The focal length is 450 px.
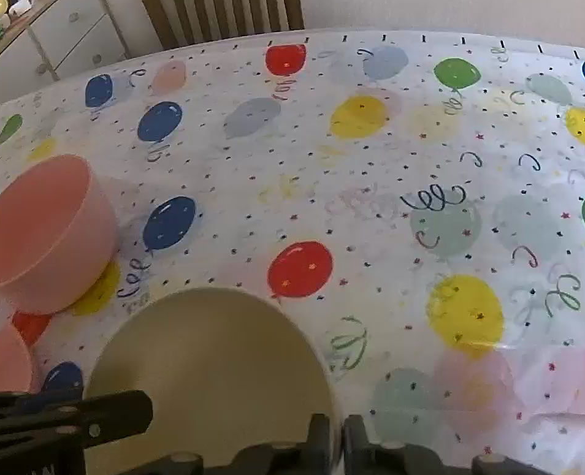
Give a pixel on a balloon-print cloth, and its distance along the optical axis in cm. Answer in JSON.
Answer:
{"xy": [468, 206], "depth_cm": 27.2}

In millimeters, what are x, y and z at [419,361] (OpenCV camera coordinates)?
(63, 61, 216)

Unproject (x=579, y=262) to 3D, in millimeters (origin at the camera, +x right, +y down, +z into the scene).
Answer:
(168, 8, 231)

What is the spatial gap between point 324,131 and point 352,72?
0.083 meters

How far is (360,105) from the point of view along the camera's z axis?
13.86 inches

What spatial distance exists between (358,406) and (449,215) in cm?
13.1

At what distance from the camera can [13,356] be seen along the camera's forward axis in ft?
0.822

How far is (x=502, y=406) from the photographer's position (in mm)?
193

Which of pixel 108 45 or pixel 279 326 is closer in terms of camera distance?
pixel 279 326

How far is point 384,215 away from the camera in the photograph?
279mm

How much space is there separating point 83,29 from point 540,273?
114.9cm

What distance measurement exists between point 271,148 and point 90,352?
0.627 feet

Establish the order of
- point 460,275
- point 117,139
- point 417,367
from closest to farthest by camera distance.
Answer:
point 417,367 → point 460,275 → point 117,139

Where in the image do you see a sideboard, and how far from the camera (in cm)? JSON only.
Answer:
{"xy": [26, 35], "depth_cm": 79.3}

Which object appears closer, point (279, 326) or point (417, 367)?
point (279, 326)

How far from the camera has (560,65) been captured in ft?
1.152

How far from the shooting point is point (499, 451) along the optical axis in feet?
0.588

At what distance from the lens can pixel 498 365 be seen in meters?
0.206

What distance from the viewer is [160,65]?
45.1cm
